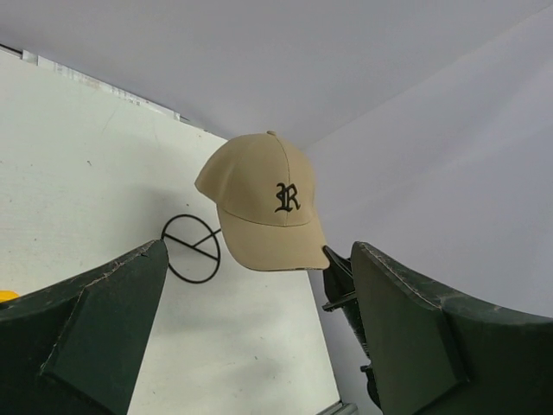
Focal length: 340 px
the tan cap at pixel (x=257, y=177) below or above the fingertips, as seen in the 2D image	above
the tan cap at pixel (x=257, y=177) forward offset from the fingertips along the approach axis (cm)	26.2
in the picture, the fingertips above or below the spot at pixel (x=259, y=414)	above
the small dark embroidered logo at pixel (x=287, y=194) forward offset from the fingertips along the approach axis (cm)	24.7
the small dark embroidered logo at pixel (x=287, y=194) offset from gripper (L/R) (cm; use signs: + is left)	-2.8
